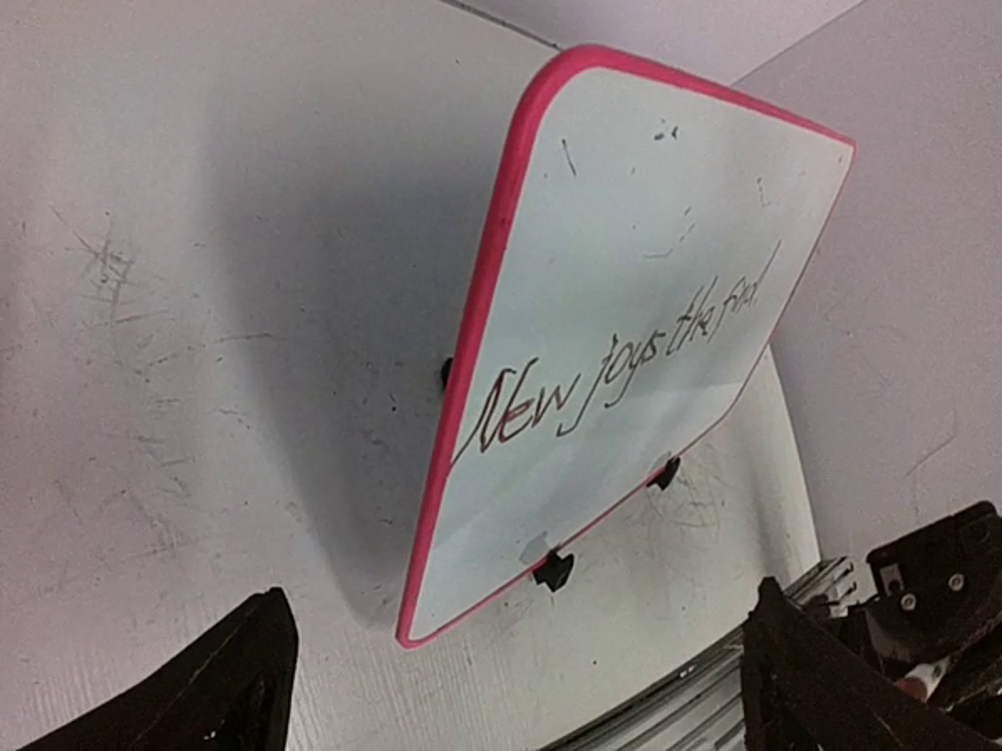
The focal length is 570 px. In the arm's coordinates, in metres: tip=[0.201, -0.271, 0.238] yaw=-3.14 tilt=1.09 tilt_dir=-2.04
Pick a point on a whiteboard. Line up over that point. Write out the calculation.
Whiteboard: pixel (664, 201)
Going straight down, the gripper lands at: (226, 589)
Offset right in the image ≈ 0.075 m
Offset up in the image ≈ 0.142 m
Image right, in the arm's axes = (cos(yaw), sin(yaw)) = (cos(-3.14), sin(-3.14)) = (-1.000, -0.002)
Image up, in the arm's axes = (-sin(yaw), cos(yaw)) = (0.002, -1.000)
Move = offset right × image right + offset up × image up = 0.075 × (-1.000, -0.002) + 0.142 × (0.002, -1.000) = (-0.075, -0.142) m
Target = tip + move = (0.201, -0.271) + (-0.075, -0.142) = (0.126, -0.413) m
Distance to move = √((-0.075)² + (-0.142)²) = 0.161 m
Lined up to begin with (within 0.02 m)? 0.161 ≥ 0.02, so no
